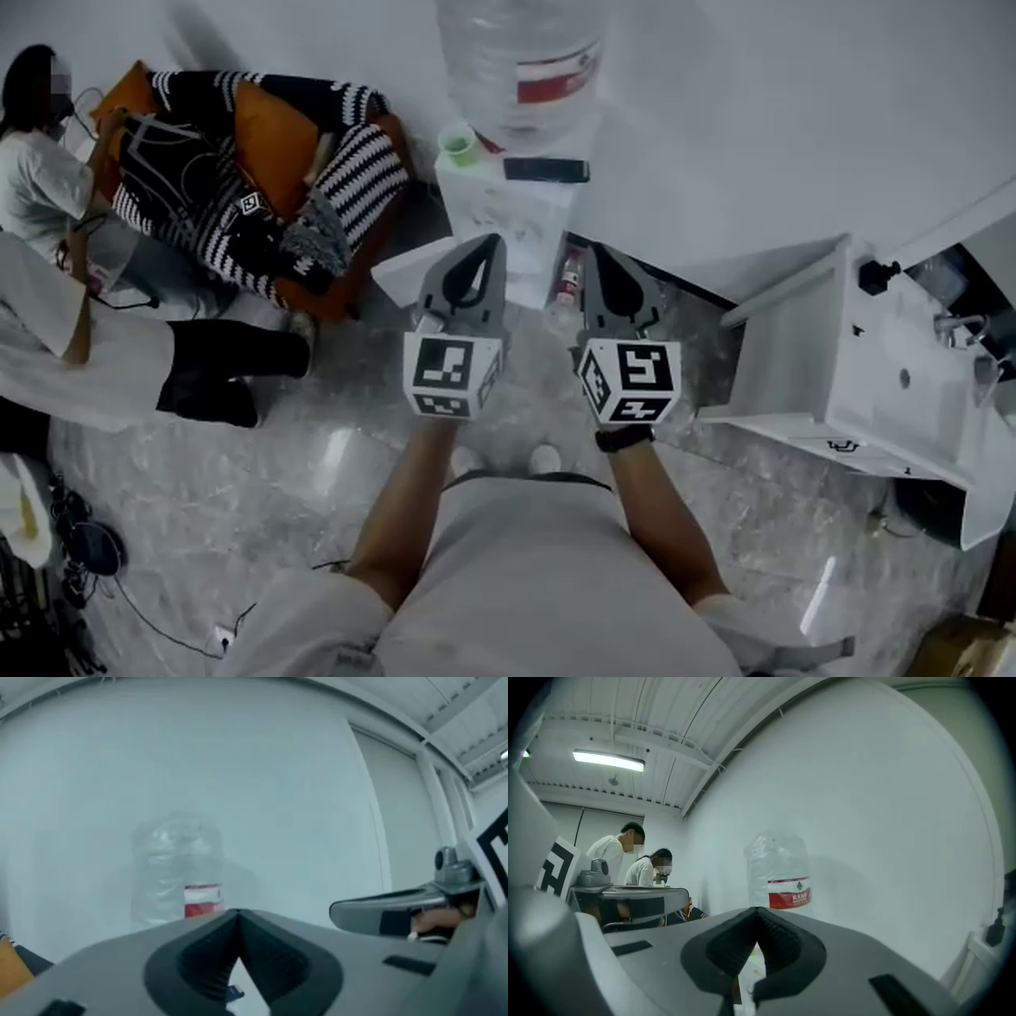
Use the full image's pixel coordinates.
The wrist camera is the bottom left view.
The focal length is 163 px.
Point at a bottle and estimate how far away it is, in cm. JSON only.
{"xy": [177, 868], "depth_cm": 36.5}
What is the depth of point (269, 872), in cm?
68.3
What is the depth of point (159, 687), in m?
0.933
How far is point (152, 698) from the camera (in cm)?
89.1
